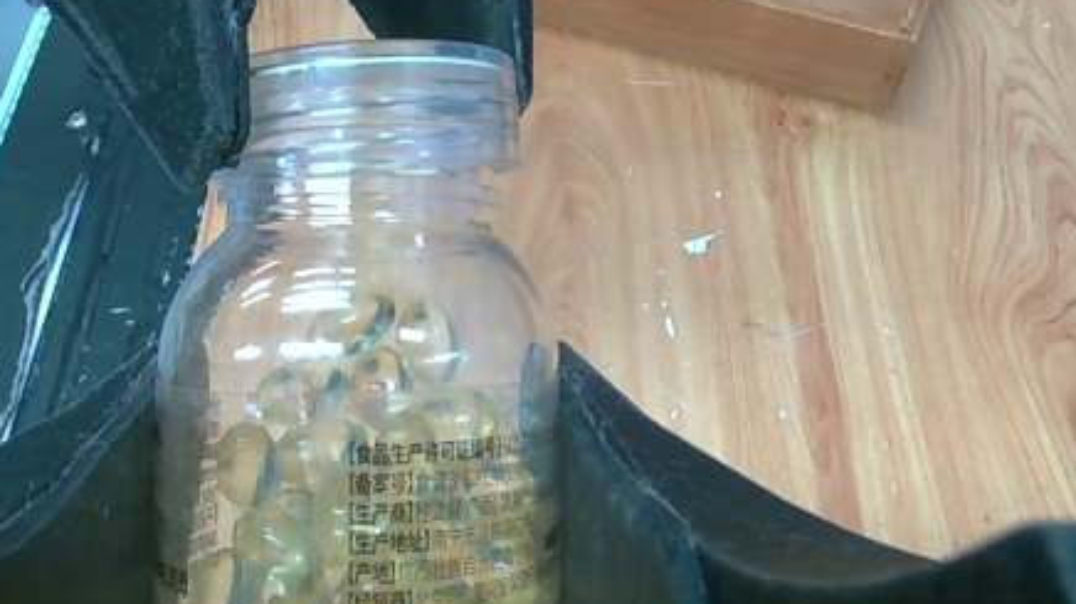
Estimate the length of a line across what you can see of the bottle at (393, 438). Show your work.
Real size ≈ 4.4 cm
Endpoints: (159, 438), (551, 438)
Size in pixels = 551 - 159 = 392 px
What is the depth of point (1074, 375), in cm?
35.6
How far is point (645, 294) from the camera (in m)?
0.400
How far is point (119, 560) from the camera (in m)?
0.104
